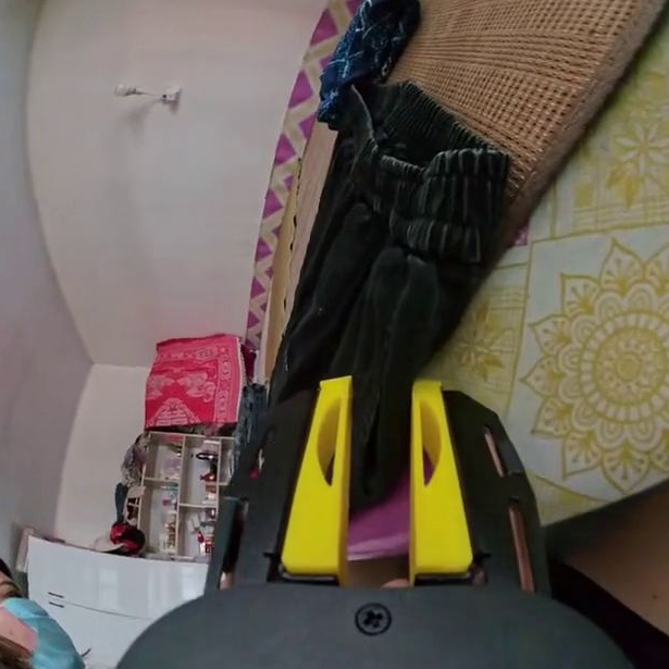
Where along the depth axis is point 196,453, counting from the camera? Use meters. Just the number. 4.07
From where the camera stands, is point 178,525 or point 234,208 closer? point 234,208
what is distance of point 160,378 to the camera
Use meters. Just the number. 4.10
Can you estimate how far point 172,283 is from point 196,453? Use meters. Just the number. 2.36
